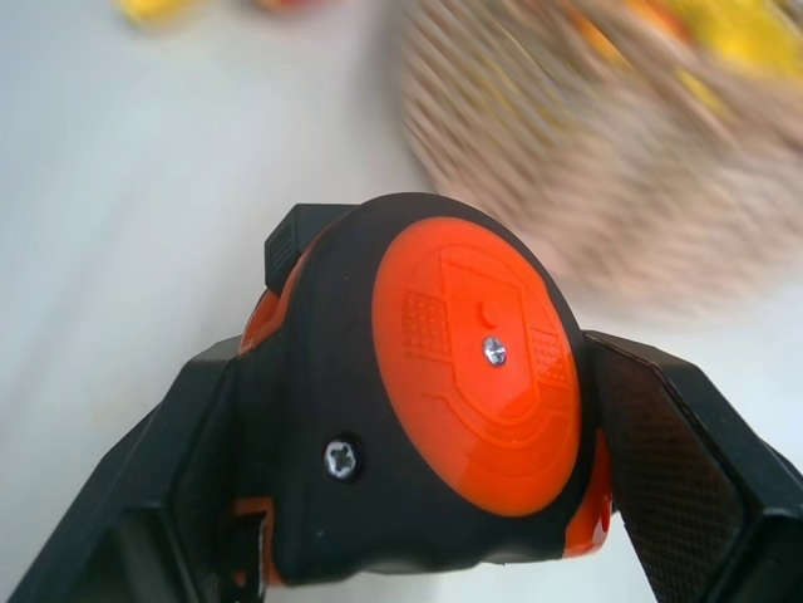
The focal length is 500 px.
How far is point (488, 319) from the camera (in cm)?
8.6
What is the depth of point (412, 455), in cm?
6.9
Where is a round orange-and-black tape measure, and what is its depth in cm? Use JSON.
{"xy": [433, 407], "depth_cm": 7.4}
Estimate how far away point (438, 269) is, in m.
0.09
